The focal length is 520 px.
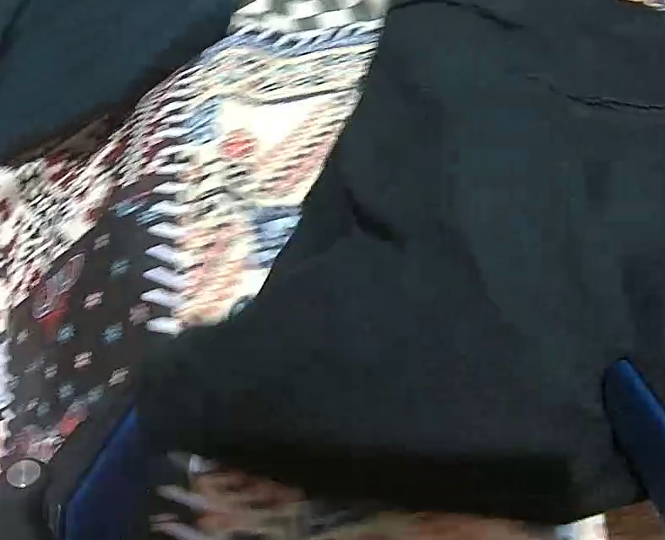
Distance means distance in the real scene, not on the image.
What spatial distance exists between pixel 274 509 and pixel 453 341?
2.22 inches

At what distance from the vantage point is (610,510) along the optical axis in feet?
0.300

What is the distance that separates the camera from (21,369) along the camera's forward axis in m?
0.207

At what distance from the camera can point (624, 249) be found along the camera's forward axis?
109 millimetres

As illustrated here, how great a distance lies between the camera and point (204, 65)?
0.714 feet

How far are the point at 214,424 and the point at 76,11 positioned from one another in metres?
0.338

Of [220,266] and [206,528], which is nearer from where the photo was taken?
[206,528]

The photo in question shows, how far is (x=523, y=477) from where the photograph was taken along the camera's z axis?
9.6 cm

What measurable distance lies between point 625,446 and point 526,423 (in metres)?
0.022

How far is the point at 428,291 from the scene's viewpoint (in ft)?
0.370

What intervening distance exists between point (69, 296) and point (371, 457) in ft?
0.472

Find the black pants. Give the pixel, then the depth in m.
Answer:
[561, 222], 0.113 m

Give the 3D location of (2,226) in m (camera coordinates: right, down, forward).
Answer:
(-0.204, -0.021, 0.272)

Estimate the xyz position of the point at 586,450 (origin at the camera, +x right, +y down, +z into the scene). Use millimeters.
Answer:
(50, 38, 92)

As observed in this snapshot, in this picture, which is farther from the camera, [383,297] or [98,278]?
[98,278]

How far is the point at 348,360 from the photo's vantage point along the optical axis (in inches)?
4.27

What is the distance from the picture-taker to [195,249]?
16.0 cm

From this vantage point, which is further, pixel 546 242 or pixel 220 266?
pixel 220 266
